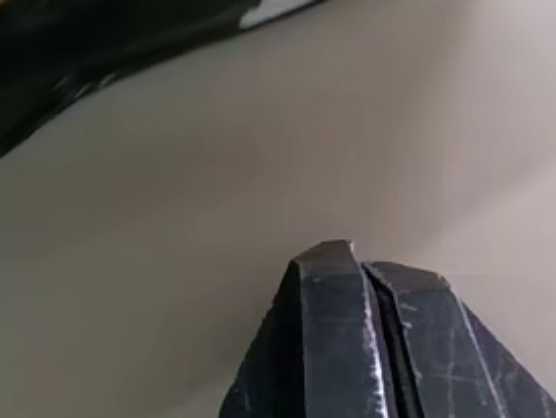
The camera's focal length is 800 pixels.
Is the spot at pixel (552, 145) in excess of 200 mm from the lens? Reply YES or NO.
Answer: NO
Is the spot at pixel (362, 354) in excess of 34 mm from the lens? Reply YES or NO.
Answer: YES
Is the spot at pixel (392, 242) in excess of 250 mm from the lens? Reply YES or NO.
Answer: NO
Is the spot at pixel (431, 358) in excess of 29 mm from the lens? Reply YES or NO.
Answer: YES
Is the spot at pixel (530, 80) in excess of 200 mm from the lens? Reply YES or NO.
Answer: NO
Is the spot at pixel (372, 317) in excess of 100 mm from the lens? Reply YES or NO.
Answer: NO
